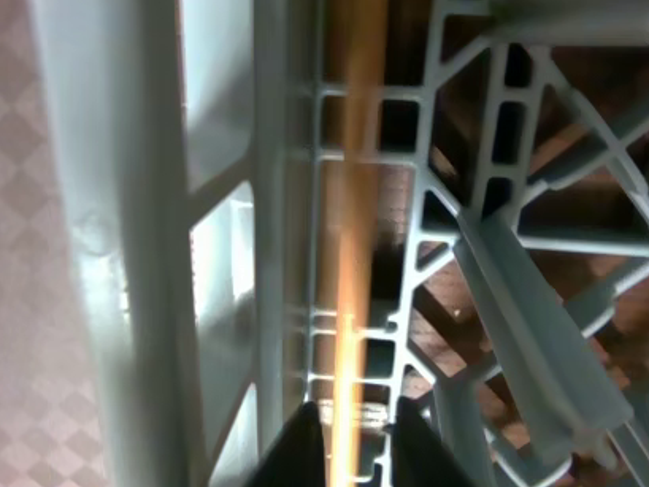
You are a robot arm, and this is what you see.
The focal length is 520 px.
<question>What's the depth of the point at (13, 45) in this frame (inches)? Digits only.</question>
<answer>5.6</answer>
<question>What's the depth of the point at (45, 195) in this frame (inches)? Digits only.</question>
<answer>6.1</answer>
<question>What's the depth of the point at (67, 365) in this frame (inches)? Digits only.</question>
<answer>7.0</answer>
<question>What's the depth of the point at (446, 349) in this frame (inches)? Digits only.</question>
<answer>6.5</answer>
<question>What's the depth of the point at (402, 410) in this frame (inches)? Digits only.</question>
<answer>3.4</answer>
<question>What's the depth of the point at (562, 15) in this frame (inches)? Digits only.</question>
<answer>3.0</answer>
